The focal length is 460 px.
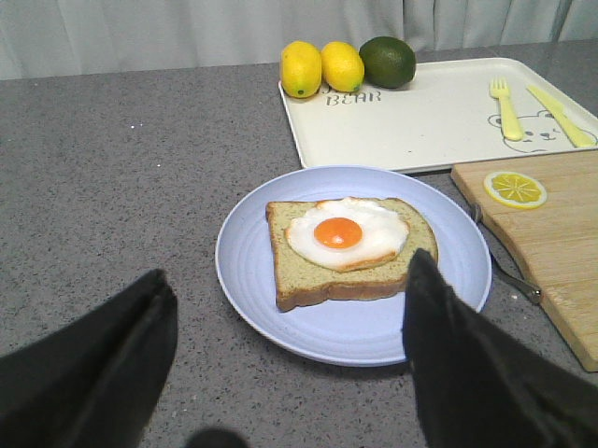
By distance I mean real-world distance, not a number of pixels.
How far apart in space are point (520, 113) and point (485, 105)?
4.6cm

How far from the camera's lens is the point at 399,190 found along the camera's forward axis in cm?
45.1

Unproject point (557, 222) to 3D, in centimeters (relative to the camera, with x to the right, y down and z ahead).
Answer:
(23.5, 1.8, 42.2)

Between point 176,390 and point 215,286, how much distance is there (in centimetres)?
9.5

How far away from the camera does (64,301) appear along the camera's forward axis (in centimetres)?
38.2

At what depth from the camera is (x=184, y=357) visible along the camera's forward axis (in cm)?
34.0

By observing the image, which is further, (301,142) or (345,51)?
(345,51)

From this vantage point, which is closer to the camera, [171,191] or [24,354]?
[24,354]

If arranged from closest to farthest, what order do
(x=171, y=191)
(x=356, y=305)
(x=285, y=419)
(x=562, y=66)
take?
1. (x=285, y=419)
2. (x=356, y=305)
3. (x=171, y=191)
4. (x=562, y=66)

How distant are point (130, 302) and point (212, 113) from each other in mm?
565

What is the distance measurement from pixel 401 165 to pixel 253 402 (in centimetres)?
31.3

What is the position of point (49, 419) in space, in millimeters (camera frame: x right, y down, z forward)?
(-35, 31, 65)

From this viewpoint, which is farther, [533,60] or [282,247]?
[533,60]

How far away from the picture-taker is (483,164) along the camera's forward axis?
1.626 feet

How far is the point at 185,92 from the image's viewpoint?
0.68 metres

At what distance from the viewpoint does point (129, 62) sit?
2.384 ft

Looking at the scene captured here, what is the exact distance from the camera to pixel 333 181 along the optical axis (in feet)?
1.54

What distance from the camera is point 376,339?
346 mm

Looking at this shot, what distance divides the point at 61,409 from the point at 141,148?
53.0 centimetres

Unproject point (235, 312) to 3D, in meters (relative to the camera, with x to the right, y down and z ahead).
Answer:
(-0.052, 0.088, 0.371)

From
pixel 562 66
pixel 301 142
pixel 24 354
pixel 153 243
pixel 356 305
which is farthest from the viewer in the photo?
pixel 562 66

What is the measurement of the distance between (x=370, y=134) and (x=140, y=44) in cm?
39.3

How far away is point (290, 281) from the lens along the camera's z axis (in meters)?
0.36
